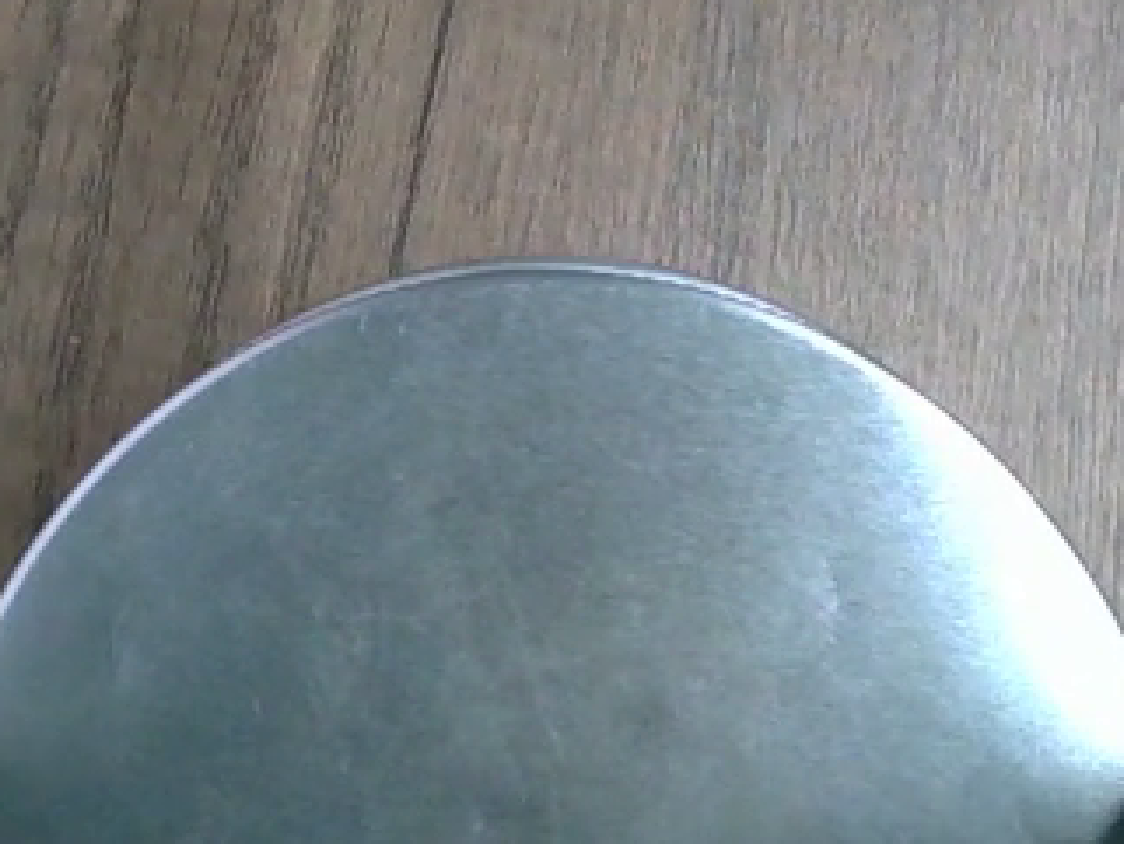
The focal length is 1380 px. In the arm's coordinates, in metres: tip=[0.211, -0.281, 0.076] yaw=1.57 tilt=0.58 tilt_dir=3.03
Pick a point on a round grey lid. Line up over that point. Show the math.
Round grey lid: pixel (547, 702)
Spot straight below the gripper: (551, 795)
Error right in the picture ~ -0.001 m
Error up in the picture ~ 0.008 m
Picture right, in the arm's axes = (cos(yaw), sin(yaw)) = (cos(1.57), sin(1.57)) = (0.001, 1.000)
Picture up, in the arm's axes = (-sin(yaw), cos(yaw)) = (-1.000, 0.001)
Move = error right * picture right + error up * picture up = -0.001 * (0.001, 1.000) + 0.008 * (-1.000, 0.001) = (-0.008, -0.001) m
Goal = tip + move = (0.211, -0.281) + (-0.008, -0.001) = (0.203, -0.282) m
Length of the move = sqrt((-0.008)**2 + (-0.001)**2) = 0.008 m
Already lined up (within 0.02 m)? 0.008 < 0.02, so yes
